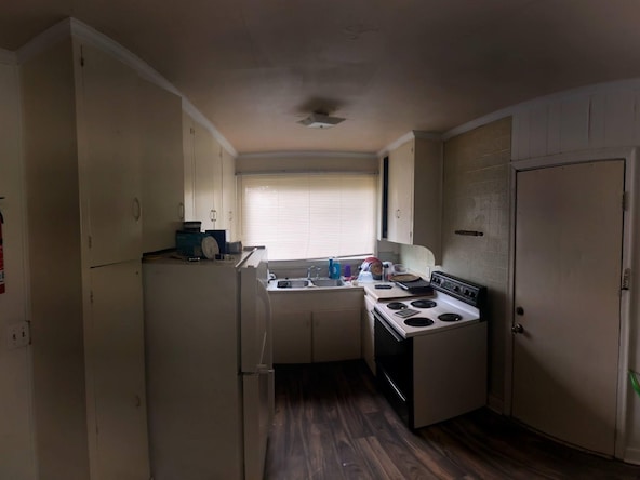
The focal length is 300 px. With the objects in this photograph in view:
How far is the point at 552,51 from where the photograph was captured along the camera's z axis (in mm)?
1399

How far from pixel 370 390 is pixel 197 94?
273 centimetres

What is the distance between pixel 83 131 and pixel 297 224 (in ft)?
8.75

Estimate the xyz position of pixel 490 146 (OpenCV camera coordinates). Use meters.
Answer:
(1.39, -0.76, 2.38)

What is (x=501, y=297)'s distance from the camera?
2302 mm

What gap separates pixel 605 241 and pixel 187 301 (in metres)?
2.47

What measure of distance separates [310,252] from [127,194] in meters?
2.55

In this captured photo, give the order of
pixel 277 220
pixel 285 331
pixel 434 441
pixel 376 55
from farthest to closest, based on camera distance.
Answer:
pixel 277 220 → pixel 285 331 → pixel 434 441 → pixel 376 55

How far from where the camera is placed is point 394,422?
2257mm

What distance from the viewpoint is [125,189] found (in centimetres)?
140

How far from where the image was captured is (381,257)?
396 centimetres

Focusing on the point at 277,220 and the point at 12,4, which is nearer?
the point at 12,4

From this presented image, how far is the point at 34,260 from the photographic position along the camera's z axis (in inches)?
51.5

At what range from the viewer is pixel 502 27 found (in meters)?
1.22

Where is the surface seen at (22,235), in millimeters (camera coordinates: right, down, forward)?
(-1282, -21, 1324)

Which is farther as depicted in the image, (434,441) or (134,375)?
(434,441)

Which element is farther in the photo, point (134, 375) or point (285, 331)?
point (285, 331)

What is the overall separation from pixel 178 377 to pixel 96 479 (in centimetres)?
46

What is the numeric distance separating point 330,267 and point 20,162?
2.90 metres

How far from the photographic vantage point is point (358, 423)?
7.42ft

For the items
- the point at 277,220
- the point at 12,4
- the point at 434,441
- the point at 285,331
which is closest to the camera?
the point at 12,4

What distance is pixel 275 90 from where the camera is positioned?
1883 millimetres

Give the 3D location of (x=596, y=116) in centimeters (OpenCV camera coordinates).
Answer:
(172, -77, 180)
